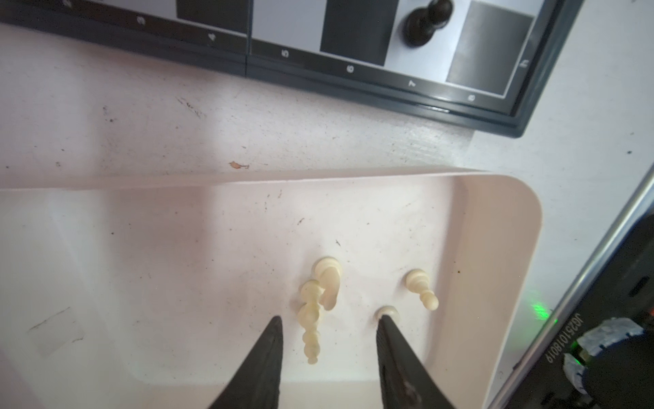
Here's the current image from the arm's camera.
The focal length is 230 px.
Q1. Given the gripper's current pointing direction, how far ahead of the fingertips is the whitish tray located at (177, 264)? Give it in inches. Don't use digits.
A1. two inches

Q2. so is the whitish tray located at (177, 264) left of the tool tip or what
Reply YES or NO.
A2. YES

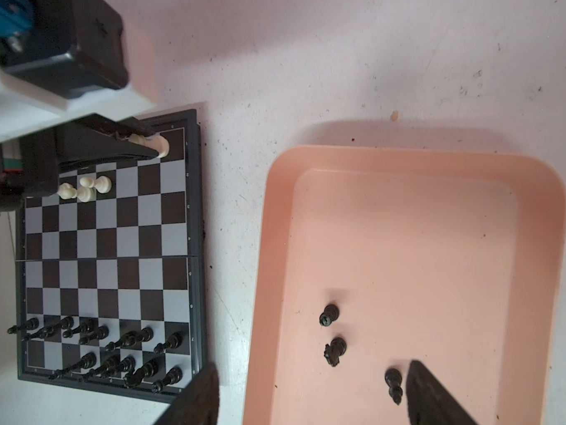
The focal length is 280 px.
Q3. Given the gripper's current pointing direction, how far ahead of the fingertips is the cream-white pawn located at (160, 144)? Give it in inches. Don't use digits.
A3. seven inches

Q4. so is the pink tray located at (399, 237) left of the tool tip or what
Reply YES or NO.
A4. NO

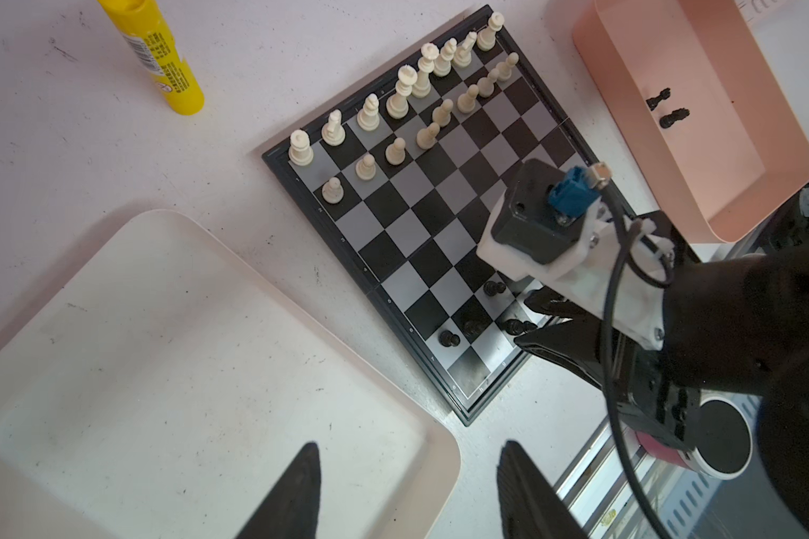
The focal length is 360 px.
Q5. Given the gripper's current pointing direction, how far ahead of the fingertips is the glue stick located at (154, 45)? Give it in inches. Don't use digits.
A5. seven inches

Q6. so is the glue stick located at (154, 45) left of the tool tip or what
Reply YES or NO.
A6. YES

